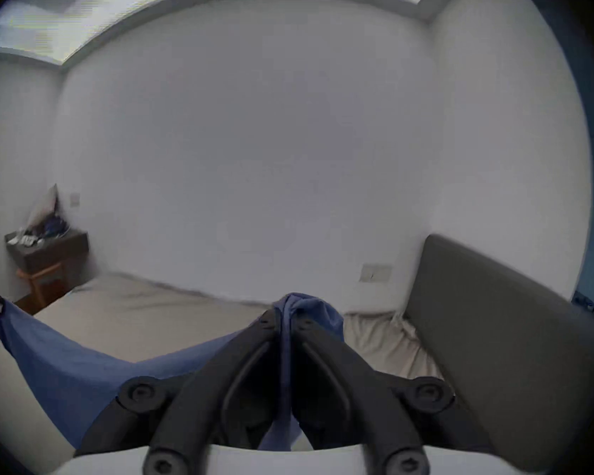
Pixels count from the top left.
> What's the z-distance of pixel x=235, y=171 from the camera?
0.890 m
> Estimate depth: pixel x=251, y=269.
1.011 m
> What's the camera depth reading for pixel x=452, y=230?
0.898 m
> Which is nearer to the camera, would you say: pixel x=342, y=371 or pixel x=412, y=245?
Pixel x=342, y=371
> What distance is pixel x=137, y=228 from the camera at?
0.965 m
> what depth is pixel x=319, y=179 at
0.898 m
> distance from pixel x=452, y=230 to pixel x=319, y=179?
0.791 m
